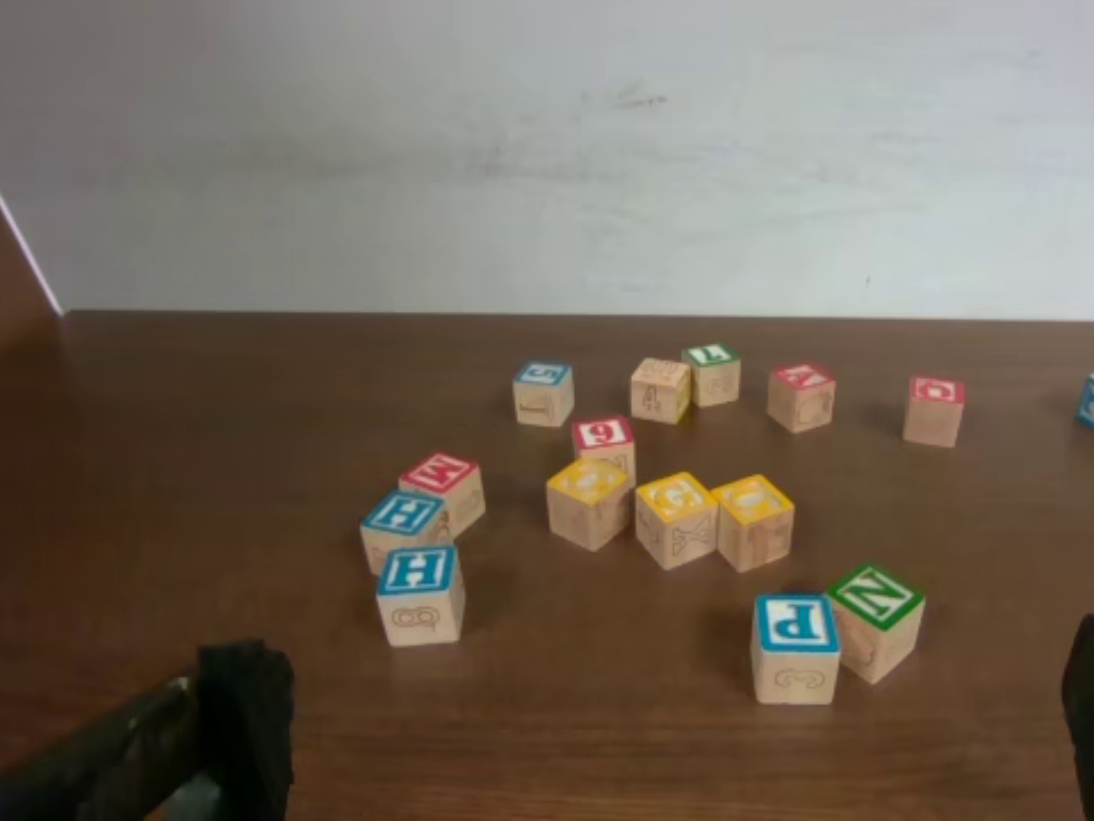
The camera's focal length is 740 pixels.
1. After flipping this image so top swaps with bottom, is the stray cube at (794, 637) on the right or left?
right
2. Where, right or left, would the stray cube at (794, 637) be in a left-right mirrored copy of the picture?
left
